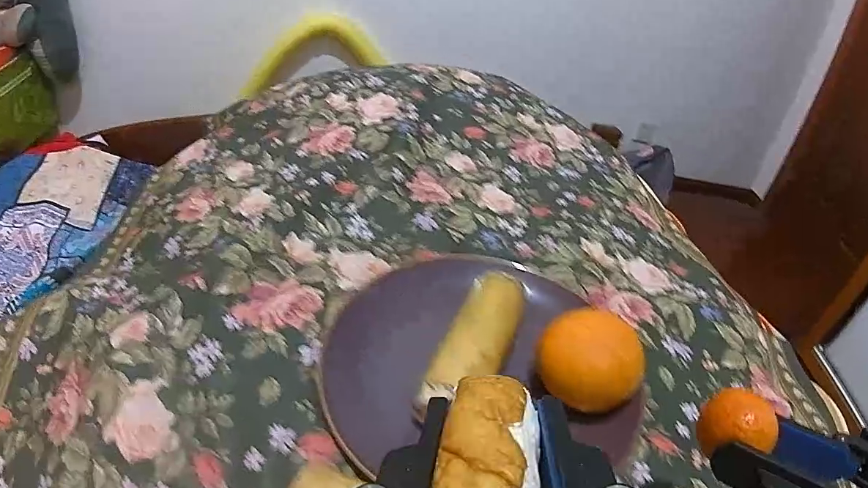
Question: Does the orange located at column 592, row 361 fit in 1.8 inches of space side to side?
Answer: no

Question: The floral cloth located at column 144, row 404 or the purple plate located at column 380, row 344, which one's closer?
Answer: the floral cloth

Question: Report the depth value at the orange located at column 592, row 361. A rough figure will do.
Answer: 10 inches

